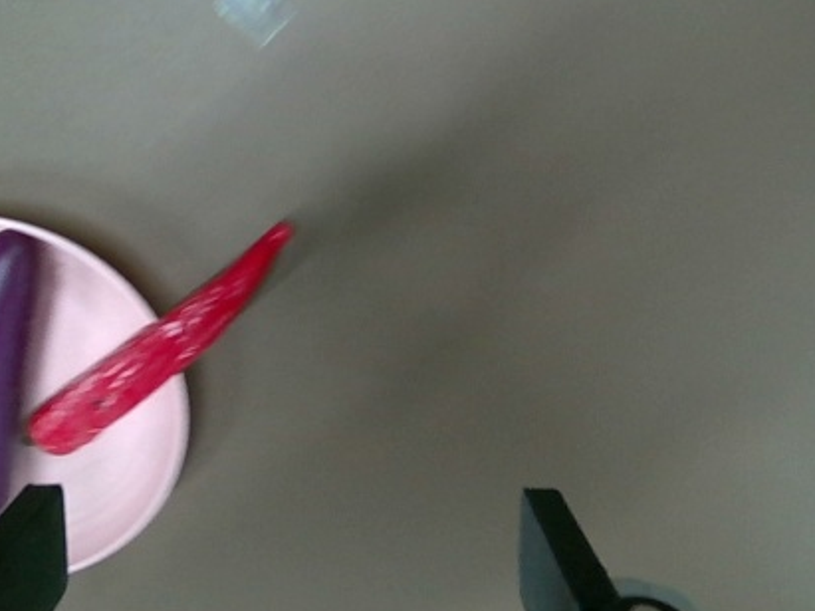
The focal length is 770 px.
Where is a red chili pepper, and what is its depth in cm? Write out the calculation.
Location: (98, 397)
Endpoints: (38, 443), (273, 263)
Span in pixels = √((273 − 38)² + (443 − 263)²) = 296 px
Real span ≈ 14.3 cm
Distance = focal length × real span ÷ span in pixels = 770 × 14.3 ÷ 296 = 37.2 cm
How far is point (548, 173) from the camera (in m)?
0.374
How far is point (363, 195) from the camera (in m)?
0.375
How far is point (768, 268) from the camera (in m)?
0.390
